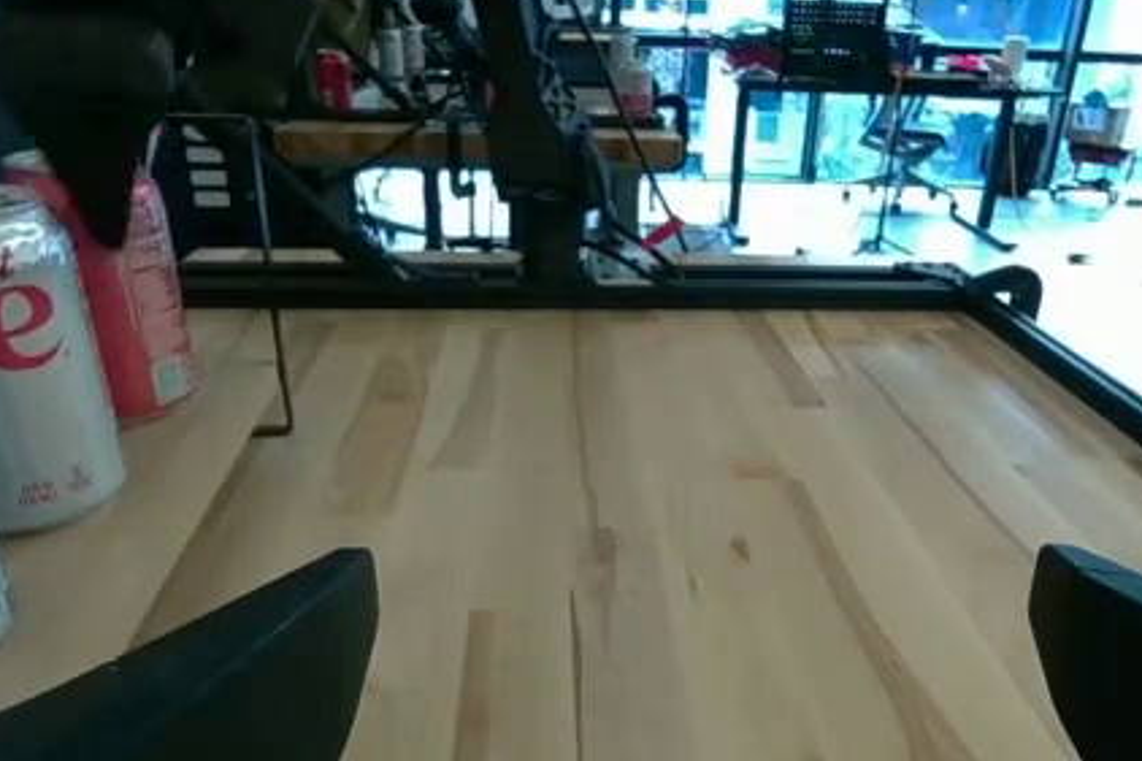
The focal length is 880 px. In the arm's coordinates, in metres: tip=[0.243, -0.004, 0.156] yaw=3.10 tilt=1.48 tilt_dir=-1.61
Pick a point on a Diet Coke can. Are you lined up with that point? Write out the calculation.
Diet Coke can: at (6, 342)
Going straight down, the gripper lands: below the picture
Offset right in the picture ~ -0.224 m
Offset up in the picture ~ 0.195 m
Picture right, in the arm's axes = (cos(yaw), sin(yaw)) = (cos(3.10), sin(3.10)) = (-0.999, 0.042)
Picture up, in the arm's axes = (-sin(yaw), cos(yaw)) = (-0.042, -0.999)
Move = offset right * picture right + offset up * picture up = -0.224 * (-0.999, 0.042) + 0.195 * (-0.042, -0.999) = (0.216, -0.204) m
New position = tip + move = (0.243, -0.004) + (0.216, -0.204) = (0.459, -0.208) m
Distance to move = sqrt(0.216**2 + (-0.204)**2) = 0.297 m
Lined up (within 0.02 m)? 0.297 >= 0.02, so no
